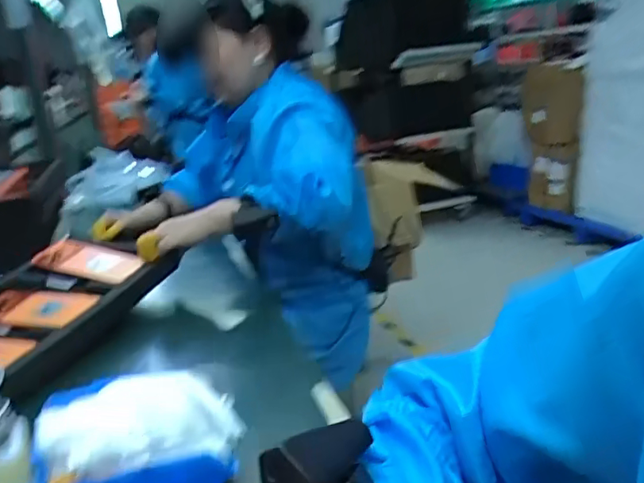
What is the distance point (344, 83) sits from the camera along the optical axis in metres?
2.728

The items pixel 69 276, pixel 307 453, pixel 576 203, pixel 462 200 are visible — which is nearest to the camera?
pixel 307 453

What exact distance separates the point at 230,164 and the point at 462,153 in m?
1.773

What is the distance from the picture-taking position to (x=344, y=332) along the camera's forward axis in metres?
1.131

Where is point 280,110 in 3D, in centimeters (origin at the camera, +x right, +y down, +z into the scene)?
(-6.9, -21.5, 89.0)

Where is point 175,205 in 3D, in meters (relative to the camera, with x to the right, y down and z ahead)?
(-0.305, -0.076, 1.115)

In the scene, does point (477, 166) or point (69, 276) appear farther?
point (477, 166)

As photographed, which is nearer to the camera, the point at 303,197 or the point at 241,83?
the point at 303,197

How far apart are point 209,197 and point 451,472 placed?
0.883 meters

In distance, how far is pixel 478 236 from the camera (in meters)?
2.455

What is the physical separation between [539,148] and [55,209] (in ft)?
5.939

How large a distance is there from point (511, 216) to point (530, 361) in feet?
7.780

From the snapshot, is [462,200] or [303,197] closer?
[303,197]

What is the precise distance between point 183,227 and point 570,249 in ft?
6.768

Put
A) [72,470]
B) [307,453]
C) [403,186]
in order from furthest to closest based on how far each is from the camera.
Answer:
[403,186]
[72,470]
[307,453]

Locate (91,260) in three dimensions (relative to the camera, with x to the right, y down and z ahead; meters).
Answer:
(-0.335, 0.028, 0.768)

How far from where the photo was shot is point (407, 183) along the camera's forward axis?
1.593 meters

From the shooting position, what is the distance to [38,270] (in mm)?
735

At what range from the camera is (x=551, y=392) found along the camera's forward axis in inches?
11.57

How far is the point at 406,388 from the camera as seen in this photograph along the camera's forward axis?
14.86 inches

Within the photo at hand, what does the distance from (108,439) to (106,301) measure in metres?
0.345

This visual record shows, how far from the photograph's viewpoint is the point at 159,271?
766 mm

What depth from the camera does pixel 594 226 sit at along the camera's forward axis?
2465 mm
